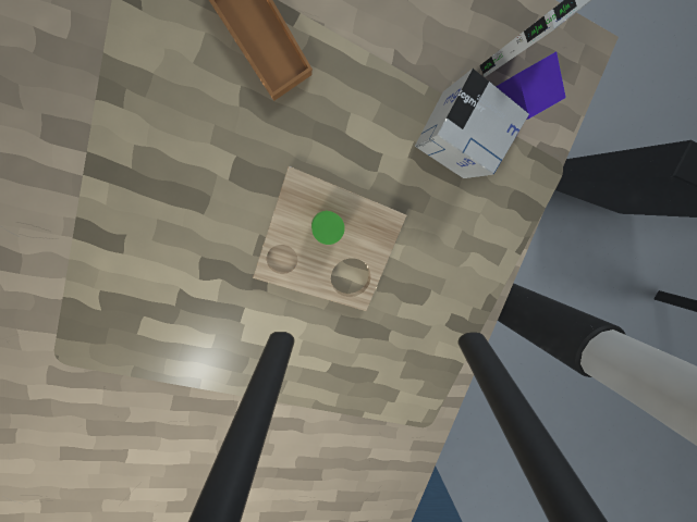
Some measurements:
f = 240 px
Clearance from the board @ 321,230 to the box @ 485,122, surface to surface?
0.068 m

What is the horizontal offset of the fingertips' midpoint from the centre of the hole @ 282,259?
0.061 m

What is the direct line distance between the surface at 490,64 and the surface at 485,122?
0.077 m

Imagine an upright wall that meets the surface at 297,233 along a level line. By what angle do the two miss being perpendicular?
0°

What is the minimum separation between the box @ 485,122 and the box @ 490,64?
0.036 m

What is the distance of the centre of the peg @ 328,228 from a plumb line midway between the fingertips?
0.042 m

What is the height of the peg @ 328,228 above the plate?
0.024 m

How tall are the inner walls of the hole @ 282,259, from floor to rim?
0.006 m

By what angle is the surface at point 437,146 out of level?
90°

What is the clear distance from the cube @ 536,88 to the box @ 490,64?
0.014 m

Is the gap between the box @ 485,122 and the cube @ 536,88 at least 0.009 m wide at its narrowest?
no

